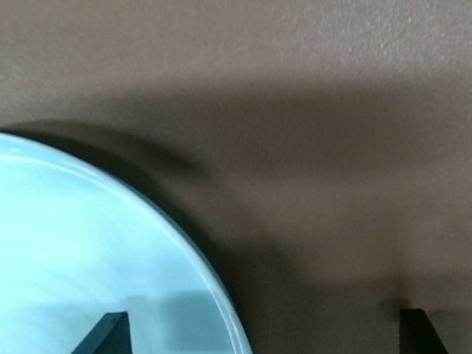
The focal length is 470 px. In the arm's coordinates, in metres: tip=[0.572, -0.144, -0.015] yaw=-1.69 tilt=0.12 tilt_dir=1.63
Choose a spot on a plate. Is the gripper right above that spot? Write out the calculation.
Plate: pixel (27, 243)
Where the gripper would land: (265, 320)
Error right in the picture ~ -0.079 m
Error up in the picture ~ 0.029 m
Picture right, in the arm's axes = (cos(yaw), sin(yaw)) = (cos(-1.69), sin(-1.69)) = (-0.119, -0.993)
Picture up, in the arm's axes = (-sin(yaw), cos(yaw)) = (0.993, -0.119)
Move = error right * picture right + error up * picture up = -0.079 * (-0.119, -0.993) + 0.029 * (0.993, -0.119) = (0.038, 0.075) m
Target = tip + move = (0.572, -0.144) + (0.038, 0.075) = (0.610, -0.069) m
Distance to move = sqrt(0.038**2 + 0.075**2) = 0.084 m
Lined up (within 0.02 m)? 0.084 >= 0.02, so no
